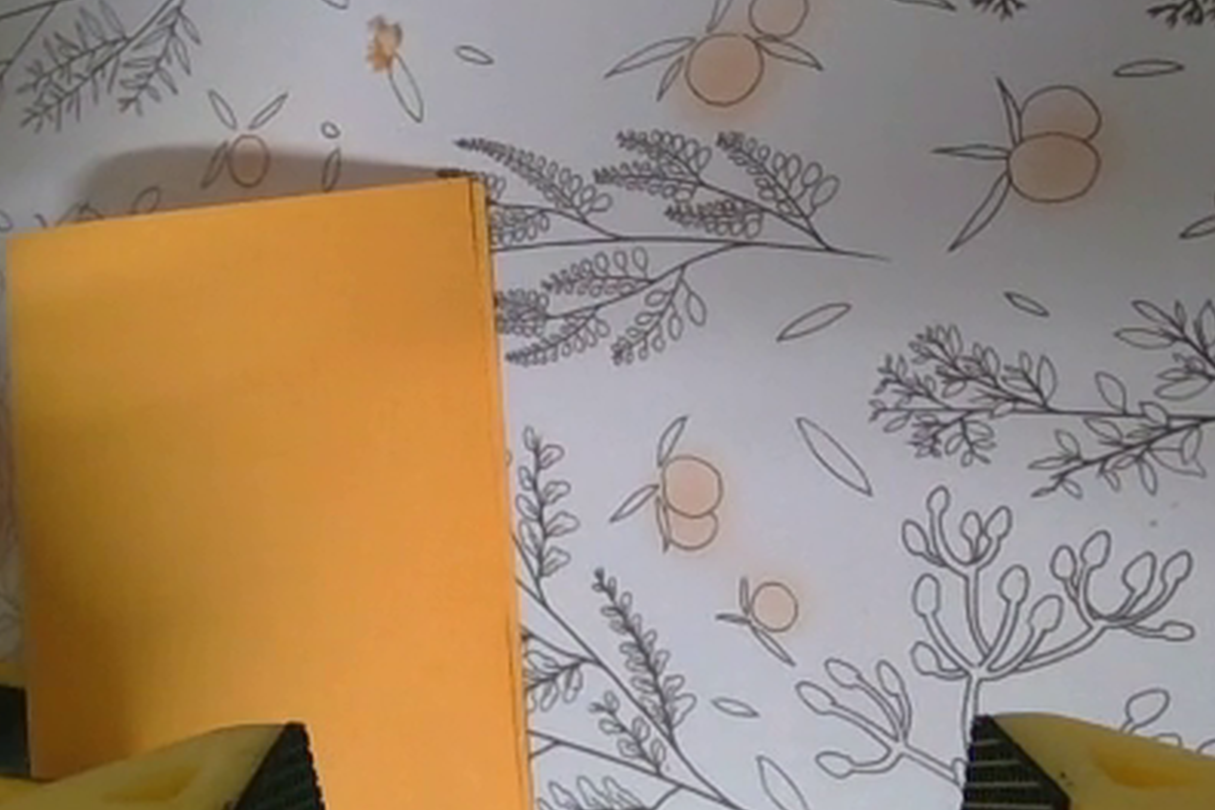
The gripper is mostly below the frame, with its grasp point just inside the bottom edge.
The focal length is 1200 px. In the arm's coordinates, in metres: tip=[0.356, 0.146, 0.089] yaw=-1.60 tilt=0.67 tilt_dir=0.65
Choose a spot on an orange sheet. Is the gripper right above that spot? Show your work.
Orange sheet: pixel (262, 409)
Where the gripper would land: (887, 614)
Error right in the image ≈ -0.099 m
Error up in the image ≈ 0.028 m
Image right, in the arm's axes = (cos(yaw), sin(yaw)) = (cos(-1.60), sin(-1.60)) = (-0.029, -1.000)
Image up, in the arm's axes = (-sin(yaw), cos(yaw)) = (1.000, -0.029)
Move = error right * image right + error up * image up = -0.099 * (-0.029, -1.000) + 0.028 * (1.000, -0.029) = (0.031, 0.098) m
New position = tip + move = (0.356, 0.146) + (0.031, 0.098) = (0.387, 0.244) m
Length of the move = sqrt(0.031^2 + 0.098^2) = 0.103 m
Lined up (within 0.02 m)? 0.103 >= 0.02, so no
